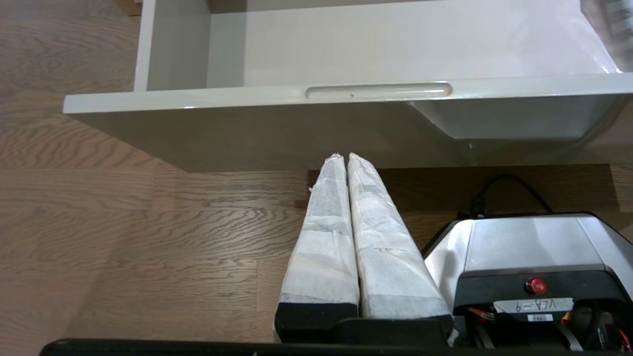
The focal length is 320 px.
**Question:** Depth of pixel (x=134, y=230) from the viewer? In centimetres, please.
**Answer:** ~86.0 centimetres

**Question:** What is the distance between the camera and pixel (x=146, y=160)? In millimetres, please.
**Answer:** ~896 millimetres

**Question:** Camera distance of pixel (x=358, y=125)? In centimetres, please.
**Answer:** ~31.7 centimetres

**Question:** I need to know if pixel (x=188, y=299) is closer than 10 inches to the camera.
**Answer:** no

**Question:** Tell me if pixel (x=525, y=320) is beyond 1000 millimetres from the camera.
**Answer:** no

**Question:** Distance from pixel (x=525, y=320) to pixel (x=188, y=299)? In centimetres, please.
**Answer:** ~74.3 centimetres

